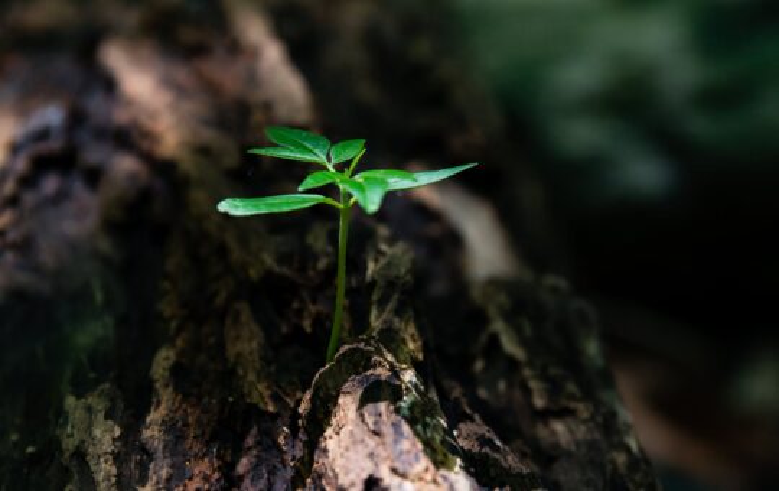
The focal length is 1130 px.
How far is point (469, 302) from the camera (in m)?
0.422
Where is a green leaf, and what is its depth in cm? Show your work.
Location: (269, 204)
Edge pixels: (217, 208), (329, 200)
Size in pixels = sqrt((329 - 217)^2 + (208 - 200)^2) = 112 px
Real size: about 3.0 cm
Distance = focal length * real size / size in pixels = 1130 * 3.0 / 112 = 30.3 cm
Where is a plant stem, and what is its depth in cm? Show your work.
Location: (339, 275)
Edge pixels: (332, 360), (345, 191)
Size in pixels = sqrt((345 - 332)^2 + (360 - 191)^2) = 169 px
Real size: about 4.8 cm
Distance = focal length * real size / size in pixels = 1130 * 4.8 / 169 = 32.1 cm
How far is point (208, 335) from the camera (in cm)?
37.7
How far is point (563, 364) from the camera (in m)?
0.395
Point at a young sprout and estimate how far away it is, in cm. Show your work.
Location: (341, 179)
Edge pixels: (219, 202), (473, 165)
Size in pixels = sqrt((473 - 219)^2 + (202 - 165)^2) = 257 px
Real size: about 6.8 cm
Distance = focal length * real size / size in pixels = 1130 * 6.8 / 257 = 29.9 cm
